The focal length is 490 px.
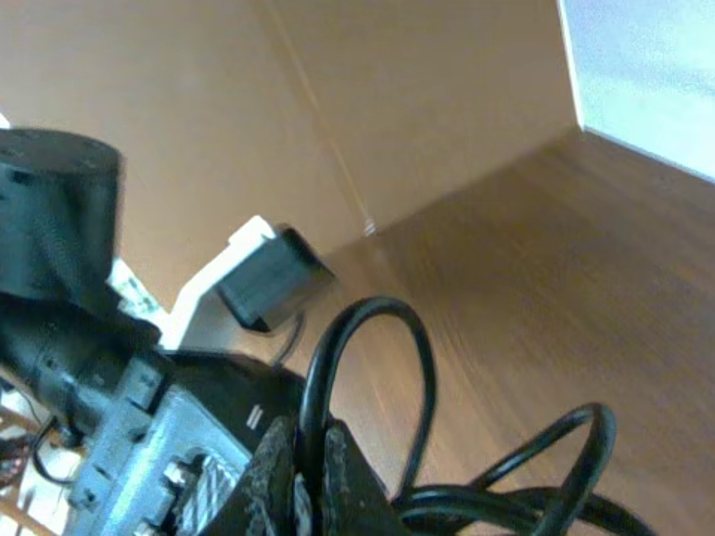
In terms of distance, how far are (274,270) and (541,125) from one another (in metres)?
0.792

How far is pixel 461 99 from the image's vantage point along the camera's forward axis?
796 mm

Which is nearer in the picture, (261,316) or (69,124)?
(261,316)

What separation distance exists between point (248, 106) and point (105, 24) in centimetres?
21.4

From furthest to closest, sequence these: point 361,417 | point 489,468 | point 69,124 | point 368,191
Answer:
1. point 368,191
2. point 69,124
3. point 361,417
4. point 489,468

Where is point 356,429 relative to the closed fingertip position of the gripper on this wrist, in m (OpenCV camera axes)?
(0.007, 0.158, 0.483)

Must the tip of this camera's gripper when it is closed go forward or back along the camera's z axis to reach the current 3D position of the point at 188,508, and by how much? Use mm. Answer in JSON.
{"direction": "forward", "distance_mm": 48}

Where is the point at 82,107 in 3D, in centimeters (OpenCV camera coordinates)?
(-38.8, -22.6, 64.7)

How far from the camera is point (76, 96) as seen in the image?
0.638 meters

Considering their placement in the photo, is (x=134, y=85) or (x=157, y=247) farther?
(x=157, y=247)

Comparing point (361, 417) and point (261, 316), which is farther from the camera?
point (361, 417)

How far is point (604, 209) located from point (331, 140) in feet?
1.341

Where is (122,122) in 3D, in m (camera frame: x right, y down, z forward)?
(-0.340, -0.211, 0.671)

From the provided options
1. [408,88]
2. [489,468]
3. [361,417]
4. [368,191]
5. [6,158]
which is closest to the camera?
[6,158]

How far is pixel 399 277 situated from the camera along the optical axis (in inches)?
29.84

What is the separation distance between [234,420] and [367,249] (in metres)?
0.708

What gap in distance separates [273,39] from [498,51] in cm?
35.4

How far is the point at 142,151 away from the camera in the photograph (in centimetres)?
69.8

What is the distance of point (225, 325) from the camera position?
0.668ft

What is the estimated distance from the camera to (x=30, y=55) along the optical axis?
0.600 meters

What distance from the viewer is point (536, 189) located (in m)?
0.796

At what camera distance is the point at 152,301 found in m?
0.831

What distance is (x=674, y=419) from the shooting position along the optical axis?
0.468 metres

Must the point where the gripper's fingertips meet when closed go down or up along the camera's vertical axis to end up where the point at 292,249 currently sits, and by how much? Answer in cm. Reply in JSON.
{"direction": "up", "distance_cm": 4.2}

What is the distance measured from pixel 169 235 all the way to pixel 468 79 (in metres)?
0.546

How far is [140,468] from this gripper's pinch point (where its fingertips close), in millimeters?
81

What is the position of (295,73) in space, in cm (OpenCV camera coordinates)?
(-9.2, -28.6, 70.4)
